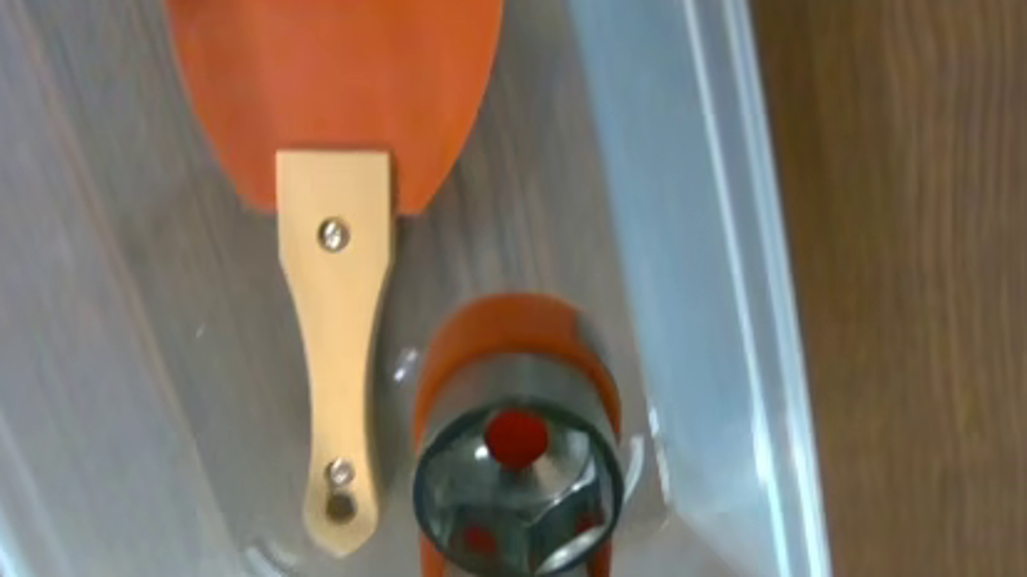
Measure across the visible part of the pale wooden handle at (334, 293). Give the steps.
Actual span ≈ 12.9 cm
Edges: (334, 152), (334, 553)
Span in the image = 553 − 152 = 401 px
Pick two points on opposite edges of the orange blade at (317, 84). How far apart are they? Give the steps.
Actual span ≈ 8.8 cm
Edges: (185, 82), (483, 87)
Span in the image = √((483 − 185)² + (87 − 82)²) = 298 px
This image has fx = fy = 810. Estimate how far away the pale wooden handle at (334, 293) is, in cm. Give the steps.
Distance = focal length × actual span / span in the image = 810 × 12.9 / 401 = 26.1 cm
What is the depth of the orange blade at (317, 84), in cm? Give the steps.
Distance = focal length × actual span / span in the image = 810 × 8.8 / 298 = 23.9 cm
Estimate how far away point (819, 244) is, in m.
0.289
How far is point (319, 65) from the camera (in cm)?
23.7
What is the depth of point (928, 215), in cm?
29.2
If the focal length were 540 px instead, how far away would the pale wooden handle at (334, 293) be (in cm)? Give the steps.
Distance = focal length × actual span / span in the image = 540 × 12.9 / 401 = 17.4 cm
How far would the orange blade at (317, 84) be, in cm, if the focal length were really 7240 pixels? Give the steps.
Distance = focal length × actual span / span in the image = 7240 × 8.8 / 298 = 213.8 cm
